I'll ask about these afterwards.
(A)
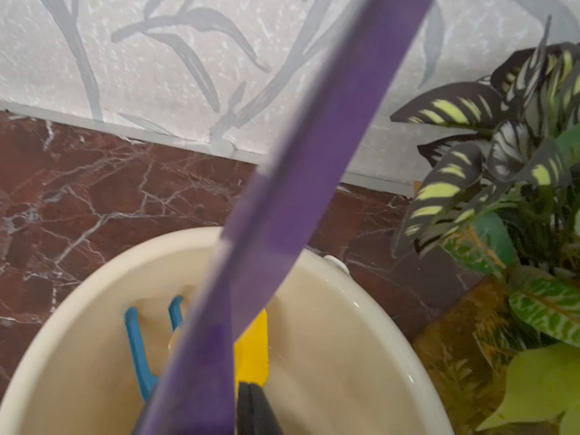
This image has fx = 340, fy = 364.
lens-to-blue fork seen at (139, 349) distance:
217 mm
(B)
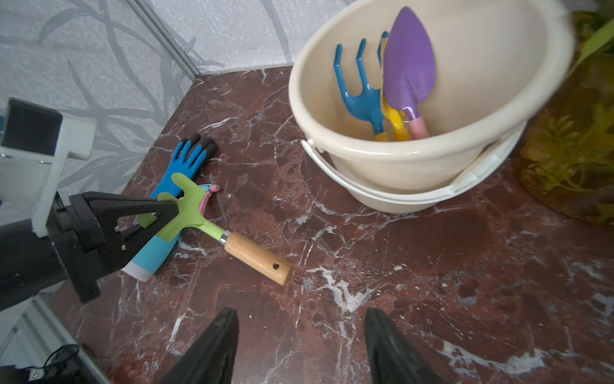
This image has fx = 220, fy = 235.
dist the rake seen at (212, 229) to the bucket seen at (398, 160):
212 mm
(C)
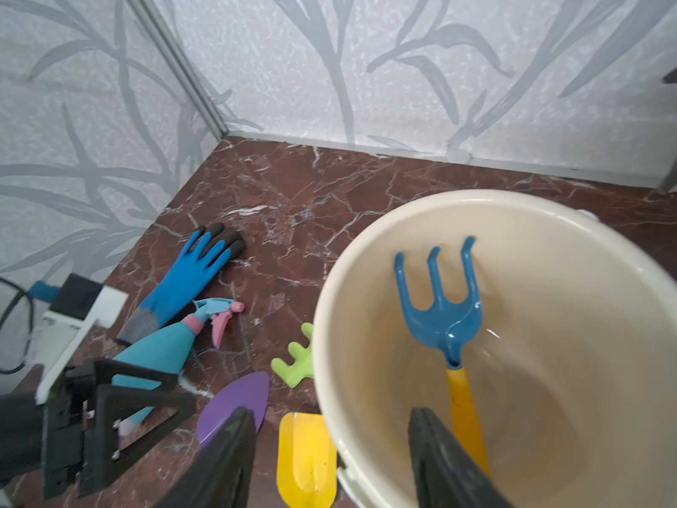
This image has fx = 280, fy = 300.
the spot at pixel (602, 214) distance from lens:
389 mm
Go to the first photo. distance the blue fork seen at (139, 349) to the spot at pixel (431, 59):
401 mm
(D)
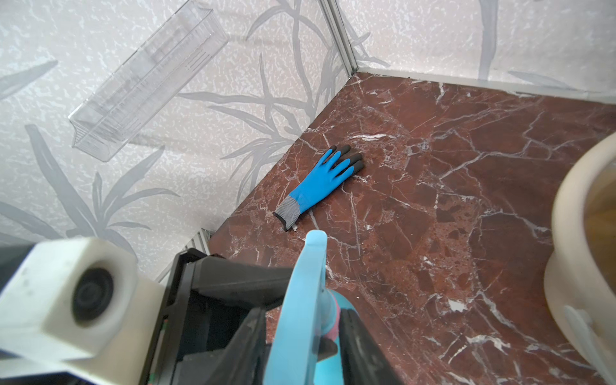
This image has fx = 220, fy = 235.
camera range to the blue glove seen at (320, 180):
522 mm
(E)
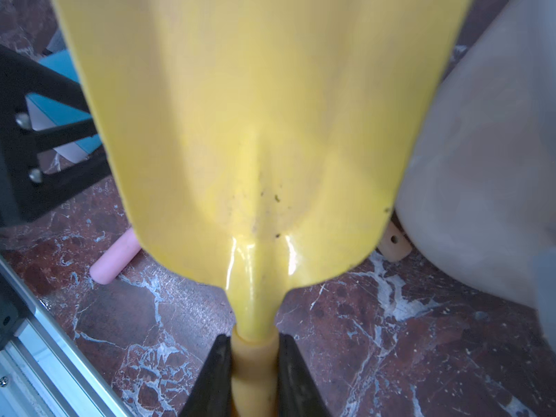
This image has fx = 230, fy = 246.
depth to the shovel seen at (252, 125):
52 mm
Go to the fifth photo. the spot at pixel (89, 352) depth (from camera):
237 mm
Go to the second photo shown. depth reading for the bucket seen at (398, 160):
155 mm
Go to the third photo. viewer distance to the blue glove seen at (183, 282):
475 mm
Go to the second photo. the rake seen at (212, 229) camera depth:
256 mm
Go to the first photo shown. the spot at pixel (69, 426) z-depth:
180 mm
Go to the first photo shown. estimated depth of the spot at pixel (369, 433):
234 mm
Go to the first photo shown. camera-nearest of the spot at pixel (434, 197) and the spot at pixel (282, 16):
The spot at pixel (434, 197)
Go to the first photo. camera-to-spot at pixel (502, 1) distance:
369 mm
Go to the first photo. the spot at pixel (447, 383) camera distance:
326 mm
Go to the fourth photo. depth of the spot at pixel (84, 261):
79 mm
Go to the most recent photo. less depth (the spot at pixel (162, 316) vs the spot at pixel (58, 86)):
The spot at pixel (58, 86)
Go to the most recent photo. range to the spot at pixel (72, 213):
258 mm
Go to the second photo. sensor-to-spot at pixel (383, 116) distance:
282 mm
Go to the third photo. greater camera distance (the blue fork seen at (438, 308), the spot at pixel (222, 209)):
The spot at pixel (222, 209)
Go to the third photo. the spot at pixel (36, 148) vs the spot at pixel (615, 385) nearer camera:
The spot at pixel (615, 385)
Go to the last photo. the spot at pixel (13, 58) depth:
76 mm
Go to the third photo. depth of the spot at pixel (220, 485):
66 mm
